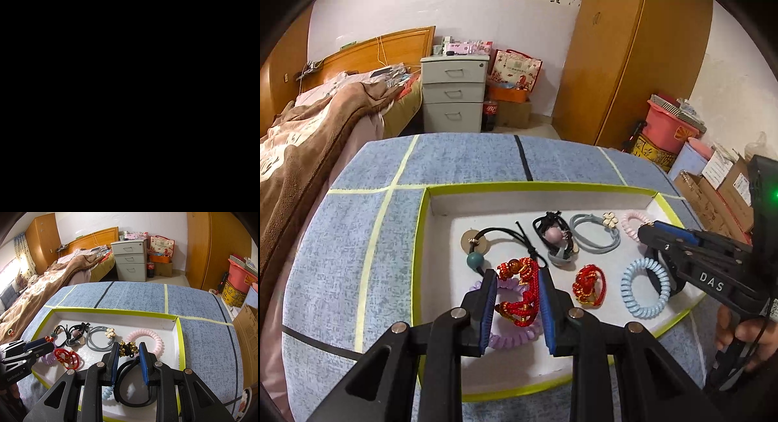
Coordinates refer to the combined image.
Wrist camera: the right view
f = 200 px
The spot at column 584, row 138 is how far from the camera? It's about 42.5 inches away.
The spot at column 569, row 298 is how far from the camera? It's about 3.5 inches away.
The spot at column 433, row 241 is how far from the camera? It's about 6.0 inches away.
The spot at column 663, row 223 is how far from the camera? It's about 6.8 inches away.
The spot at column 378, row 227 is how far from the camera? It's about 6.0 inches away.
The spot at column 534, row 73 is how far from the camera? It's about 45.3 inches away.
